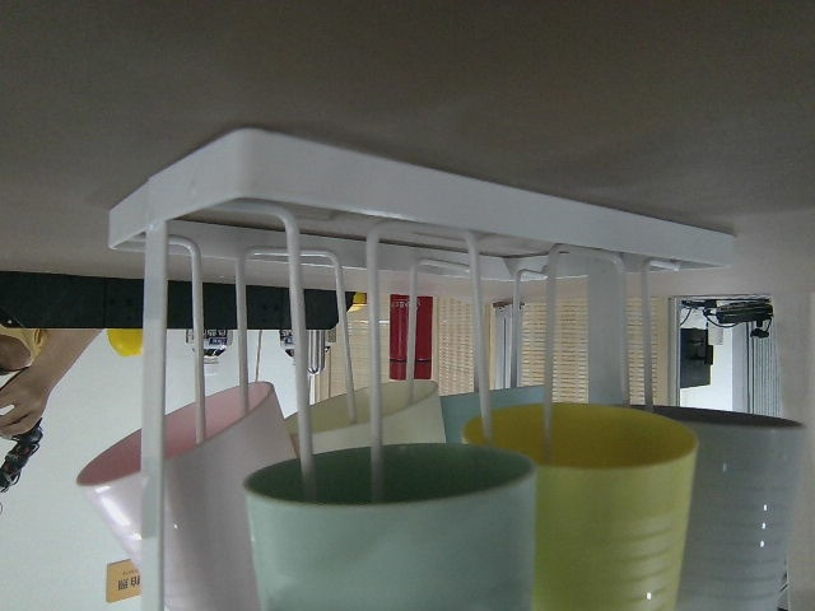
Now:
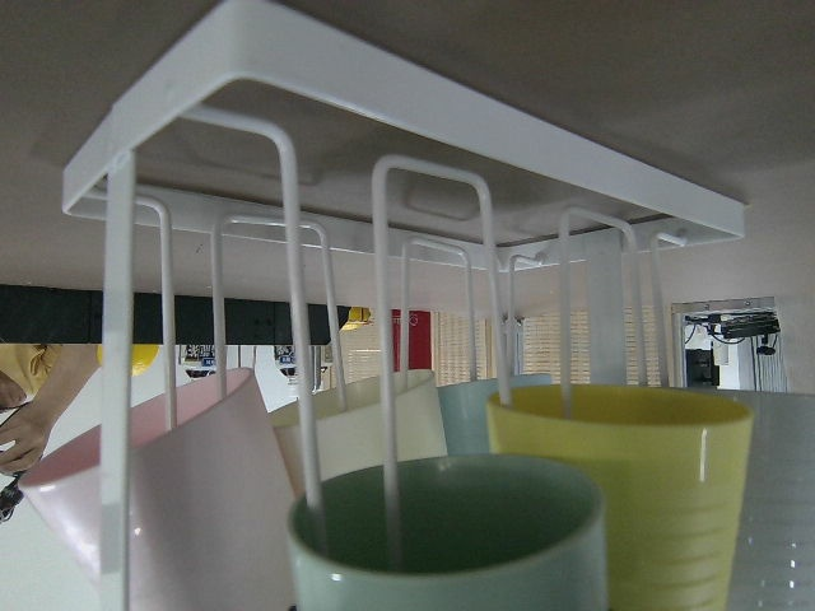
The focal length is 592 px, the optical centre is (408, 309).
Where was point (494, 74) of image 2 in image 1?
[501, 162]
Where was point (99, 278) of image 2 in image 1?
[117, 270]
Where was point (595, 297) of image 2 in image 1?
[590, 313]
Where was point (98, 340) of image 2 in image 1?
[114, 326]
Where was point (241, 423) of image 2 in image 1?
[265, 439]
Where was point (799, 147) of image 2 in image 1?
[777, 205]
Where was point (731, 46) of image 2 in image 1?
[710, 150]
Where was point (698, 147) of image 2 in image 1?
[685, 204]
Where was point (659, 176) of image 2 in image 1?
[649, 223]
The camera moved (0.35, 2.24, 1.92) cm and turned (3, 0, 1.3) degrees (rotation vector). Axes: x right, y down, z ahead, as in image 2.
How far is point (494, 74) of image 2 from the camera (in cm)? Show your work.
In image 1: (501, 162)
Lens distortion: small
Without the rotation = (501, 162) rotated by (-3, 0, -1.3) degrees = (497, 192)
Shift in y = 192 - 74 = 118 px
Pixels from centre = 192 - 309 = -117 px
Depth = (focal length · move down - pixels from centre · move ahead) / shift = (592 · 2.24 - (-117) · 1.92) / 118 = (1326.08 - (-224.64)) / 118 = 1550.72 / 118 = 13.1 cm
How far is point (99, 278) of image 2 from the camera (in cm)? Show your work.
In image 1: (117, 270)
Lens distortion: small
Without the rotation = (117, 270) rotated by (-3, 0, -1.3) degrees = (117, 308)
Shift in y = 308 - 278 = 30 px
Pixels from centre = 308 - 309 = -1 px
Depth = (focal length · move down - pixels from centre · move ahead) / shift = (592 · 2.24 - (-1) · 1.92) / 30 = (1326.08 - (-1.92)) / 30 = 1328 / 30 = 44.3 cm
